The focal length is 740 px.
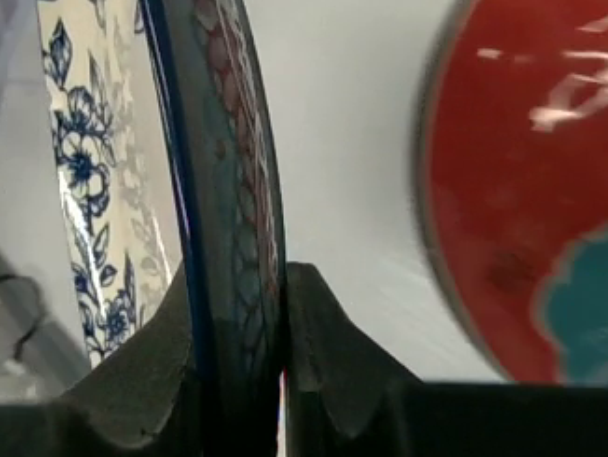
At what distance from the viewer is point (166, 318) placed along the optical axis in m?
0.11

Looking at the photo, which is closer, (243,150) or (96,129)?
(243,150)

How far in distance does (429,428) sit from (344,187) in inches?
15.11

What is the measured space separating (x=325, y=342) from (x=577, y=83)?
215 mm

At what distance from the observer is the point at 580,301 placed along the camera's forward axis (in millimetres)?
271

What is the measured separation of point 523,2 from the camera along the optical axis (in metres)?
0.29

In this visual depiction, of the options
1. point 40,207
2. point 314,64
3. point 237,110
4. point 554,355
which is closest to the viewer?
point 237,110

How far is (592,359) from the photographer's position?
26.4 centimetres

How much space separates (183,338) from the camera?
0.330ft

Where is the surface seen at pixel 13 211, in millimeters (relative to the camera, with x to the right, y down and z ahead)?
(-305, -18, 754)

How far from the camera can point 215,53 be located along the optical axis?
100mm

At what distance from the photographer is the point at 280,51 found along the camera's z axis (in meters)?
0.46

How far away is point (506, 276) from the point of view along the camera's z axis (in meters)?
0.29

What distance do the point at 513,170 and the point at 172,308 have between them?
0.688ft

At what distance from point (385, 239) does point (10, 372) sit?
427 mm

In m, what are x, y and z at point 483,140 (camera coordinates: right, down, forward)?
(0.072, -0.036, 0.299)

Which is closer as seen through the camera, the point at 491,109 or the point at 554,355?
the point at 554,355
